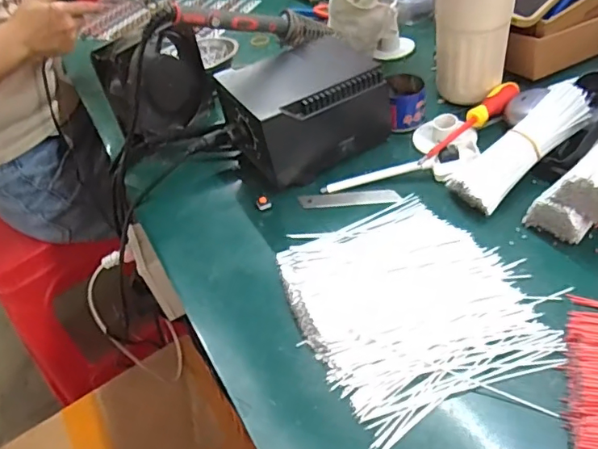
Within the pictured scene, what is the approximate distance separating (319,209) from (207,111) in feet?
0.740

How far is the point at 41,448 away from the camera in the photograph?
0.703 metres

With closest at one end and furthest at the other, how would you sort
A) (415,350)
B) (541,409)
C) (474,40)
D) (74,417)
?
(541,409)
(415,350)
(474,40)
(74,417)

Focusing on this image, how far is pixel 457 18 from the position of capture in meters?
0.497

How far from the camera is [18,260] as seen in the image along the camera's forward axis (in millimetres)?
942

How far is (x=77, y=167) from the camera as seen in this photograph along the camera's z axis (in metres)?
0.862

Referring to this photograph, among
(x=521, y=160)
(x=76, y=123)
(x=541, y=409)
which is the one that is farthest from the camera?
(x=76, y=123)

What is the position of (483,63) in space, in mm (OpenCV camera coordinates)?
(188, -165, 512)

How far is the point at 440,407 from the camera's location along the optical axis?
326 mm

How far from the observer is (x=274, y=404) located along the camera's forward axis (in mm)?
348

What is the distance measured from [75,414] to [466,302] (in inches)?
23.38

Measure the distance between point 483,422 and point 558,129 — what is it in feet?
0.893

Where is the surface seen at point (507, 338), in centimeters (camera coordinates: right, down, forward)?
(14.7, 8.1, 35.2)

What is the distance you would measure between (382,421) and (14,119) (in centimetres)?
72.9

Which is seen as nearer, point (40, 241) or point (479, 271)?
point (479, 271)

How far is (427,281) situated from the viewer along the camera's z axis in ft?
1.255

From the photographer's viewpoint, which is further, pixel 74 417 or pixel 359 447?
pixel 74 417

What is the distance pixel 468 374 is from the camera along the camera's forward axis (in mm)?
339

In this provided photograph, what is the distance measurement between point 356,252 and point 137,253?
24.2 cm

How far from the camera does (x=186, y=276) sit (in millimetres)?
445

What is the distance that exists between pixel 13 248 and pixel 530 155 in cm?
87.3

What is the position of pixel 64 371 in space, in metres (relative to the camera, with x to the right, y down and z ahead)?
(-0.470, 0.294, 1.062)

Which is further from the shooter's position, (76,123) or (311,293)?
(76,123)
